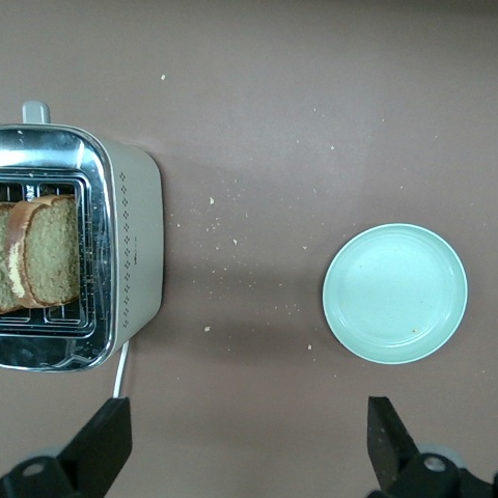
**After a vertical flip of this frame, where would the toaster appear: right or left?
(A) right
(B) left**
(B) left

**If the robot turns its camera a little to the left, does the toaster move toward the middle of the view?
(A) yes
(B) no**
(A) yes

